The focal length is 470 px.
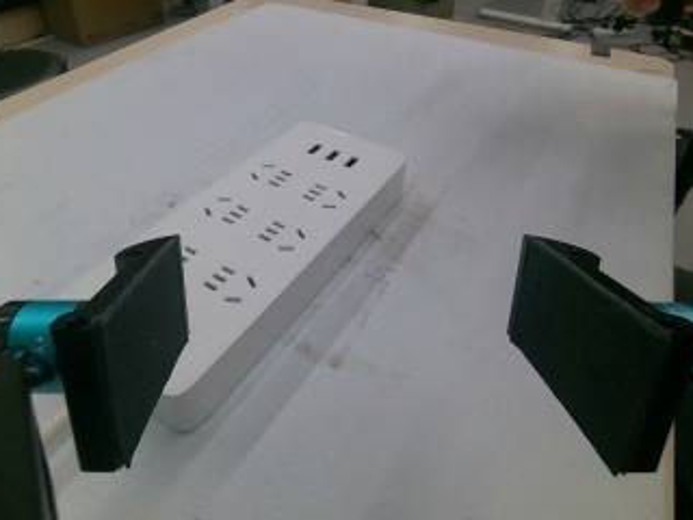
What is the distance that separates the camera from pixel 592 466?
203 mm

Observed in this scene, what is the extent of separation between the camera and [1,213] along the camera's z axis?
29.2cm

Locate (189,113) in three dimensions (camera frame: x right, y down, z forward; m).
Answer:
(-0.138, -0.129, 0.403)

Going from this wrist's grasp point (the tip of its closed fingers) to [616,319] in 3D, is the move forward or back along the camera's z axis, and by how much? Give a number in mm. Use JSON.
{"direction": "back", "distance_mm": 34}

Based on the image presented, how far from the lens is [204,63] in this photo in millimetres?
481

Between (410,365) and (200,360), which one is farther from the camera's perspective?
(410,365)

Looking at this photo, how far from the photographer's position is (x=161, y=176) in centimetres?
33.1

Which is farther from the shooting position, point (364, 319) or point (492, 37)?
point (492, 37)

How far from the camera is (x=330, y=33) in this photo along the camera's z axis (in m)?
0.564

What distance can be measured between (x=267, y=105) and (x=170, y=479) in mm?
330

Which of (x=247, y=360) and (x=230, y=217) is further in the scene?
(x=230, y=217)

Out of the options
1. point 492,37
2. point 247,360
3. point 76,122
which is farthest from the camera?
point 492,37

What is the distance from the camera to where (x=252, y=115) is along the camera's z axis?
15.91 inches

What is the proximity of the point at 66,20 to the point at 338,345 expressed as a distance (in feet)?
8.714

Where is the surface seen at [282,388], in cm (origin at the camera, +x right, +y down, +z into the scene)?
(-3.0, 6.0, 21.6)

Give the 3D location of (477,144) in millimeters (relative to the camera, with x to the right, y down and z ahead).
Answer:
(105, -94, 389)

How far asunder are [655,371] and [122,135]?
393 millimetres

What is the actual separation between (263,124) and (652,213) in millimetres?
297

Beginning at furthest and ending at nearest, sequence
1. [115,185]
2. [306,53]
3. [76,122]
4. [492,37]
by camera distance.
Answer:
1. [492,37]
2. [306,53]
3. [76,122]
4. [115,185]

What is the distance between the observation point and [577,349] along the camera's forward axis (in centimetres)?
8.9

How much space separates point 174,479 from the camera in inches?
7.20

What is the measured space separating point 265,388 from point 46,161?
26.4 cm

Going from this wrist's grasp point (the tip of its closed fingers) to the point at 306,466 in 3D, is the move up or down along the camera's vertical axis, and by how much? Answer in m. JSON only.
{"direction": "down", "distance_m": 0.077}

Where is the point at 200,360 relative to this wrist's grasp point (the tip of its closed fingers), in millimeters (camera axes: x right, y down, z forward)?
(-61, 34, 76)

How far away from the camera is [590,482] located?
0.651ft

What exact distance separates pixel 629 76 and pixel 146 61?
19.93 inches

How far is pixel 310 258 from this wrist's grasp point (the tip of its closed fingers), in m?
0.125
